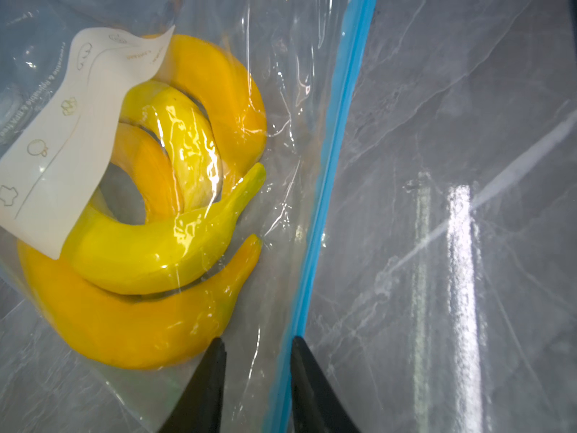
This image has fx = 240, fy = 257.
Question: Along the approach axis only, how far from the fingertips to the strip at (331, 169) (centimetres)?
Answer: approx. 7.6 cm

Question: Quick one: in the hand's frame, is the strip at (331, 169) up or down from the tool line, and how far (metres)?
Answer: up: 0.045 m

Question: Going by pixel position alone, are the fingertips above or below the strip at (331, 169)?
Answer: below

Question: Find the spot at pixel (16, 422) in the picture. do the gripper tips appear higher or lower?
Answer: higher

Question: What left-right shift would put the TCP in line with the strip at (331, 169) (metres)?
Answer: right: 0.043 m

